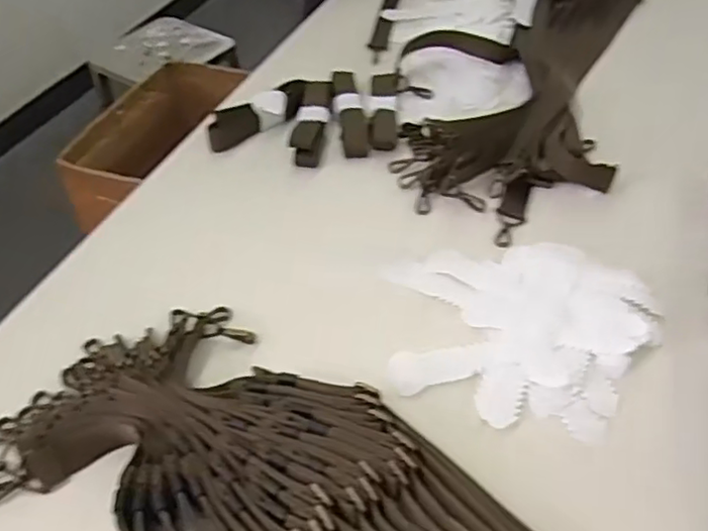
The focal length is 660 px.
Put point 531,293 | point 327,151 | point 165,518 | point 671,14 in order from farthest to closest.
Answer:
point 671,14 > point 327,151 > point 531,293 > point 165,518

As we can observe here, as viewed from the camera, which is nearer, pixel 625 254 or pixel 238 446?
pixel 238 446

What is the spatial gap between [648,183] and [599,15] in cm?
50.3

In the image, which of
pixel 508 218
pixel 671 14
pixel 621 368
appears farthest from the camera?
pixel 671 14

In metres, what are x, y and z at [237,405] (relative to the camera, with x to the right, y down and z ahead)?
(-0.110, 0.133, 0.629)

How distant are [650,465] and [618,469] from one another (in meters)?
0.030

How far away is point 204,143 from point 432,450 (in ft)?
1.950

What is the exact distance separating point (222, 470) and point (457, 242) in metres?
0.409

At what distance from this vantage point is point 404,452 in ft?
1.933

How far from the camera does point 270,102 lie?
1.005m

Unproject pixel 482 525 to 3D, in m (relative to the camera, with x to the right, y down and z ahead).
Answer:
(0.108, 0.218, 0.556)

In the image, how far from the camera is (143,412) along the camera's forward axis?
0.628 m

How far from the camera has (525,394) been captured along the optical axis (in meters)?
0.669

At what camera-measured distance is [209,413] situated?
0.621 m

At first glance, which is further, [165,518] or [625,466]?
[625,466]

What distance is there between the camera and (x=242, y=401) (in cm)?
63.2

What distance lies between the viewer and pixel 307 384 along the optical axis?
2.131ft

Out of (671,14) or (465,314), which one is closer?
(465,314)

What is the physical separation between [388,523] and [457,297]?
0.949 feet

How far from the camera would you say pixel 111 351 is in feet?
2.306

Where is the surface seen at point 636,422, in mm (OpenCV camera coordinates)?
(275, 153, 645)

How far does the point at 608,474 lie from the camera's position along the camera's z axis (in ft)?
2.016

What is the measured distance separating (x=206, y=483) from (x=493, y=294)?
1.235ft
